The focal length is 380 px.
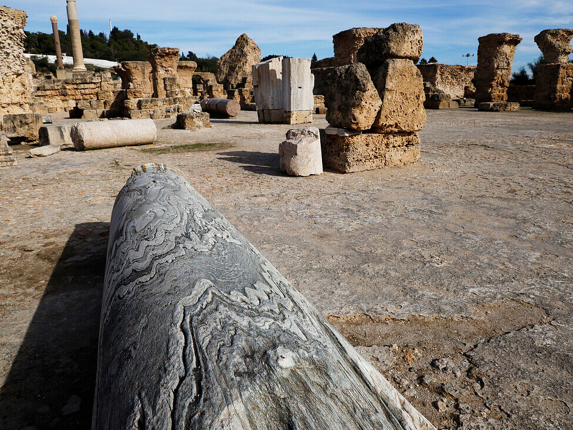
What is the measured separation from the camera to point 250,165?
20.6ft

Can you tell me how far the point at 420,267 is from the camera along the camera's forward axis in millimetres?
2750

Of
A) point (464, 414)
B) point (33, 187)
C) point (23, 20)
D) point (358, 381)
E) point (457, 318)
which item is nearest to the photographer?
point (358, 381)

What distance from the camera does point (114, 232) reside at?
229 cm

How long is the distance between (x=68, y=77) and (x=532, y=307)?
1052 inches

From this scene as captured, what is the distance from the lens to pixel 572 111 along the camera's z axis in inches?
587

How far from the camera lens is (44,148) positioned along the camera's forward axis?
7438 mm

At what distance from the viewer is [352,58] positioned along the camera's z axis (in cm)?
1873

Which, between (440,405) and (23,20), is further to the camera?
(23,20)

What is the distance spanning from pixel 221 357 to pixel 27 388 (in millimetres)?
1290

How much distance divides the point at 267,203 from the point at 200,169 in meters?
2.16

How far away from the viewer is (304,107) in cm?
1238

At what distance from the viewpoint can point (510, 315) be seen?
7.03ft

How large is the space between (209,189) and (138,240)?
311cm

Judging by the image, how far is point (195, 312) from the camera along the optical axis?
120cm

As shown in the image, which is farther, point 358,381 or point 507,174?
point 507,174

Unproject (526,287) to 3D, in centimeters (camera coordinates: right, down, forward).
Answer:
(154, 46, 243)

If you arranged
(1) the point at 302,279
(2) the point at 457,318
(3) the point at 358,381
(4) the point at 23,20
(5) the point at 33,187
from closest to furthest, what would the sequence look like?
1. (3) the point at 358,381
2. (2) the point at 457,318
3. (1) the point at 302,279
4. (5) the point at 33,187
5. (4) the point at 23,20

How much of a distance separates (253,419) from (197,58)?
6325 cm

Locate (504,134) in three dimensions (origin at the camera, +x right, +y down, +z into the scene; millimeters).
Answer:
(5071, -1867, 8818)

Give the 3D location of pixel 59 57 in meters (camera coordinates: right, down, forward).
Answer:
(-15.24, -10.60, 26.18)

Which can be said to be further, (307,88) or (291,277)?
(307,88)

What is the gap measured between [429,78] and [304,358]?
72.1 feet
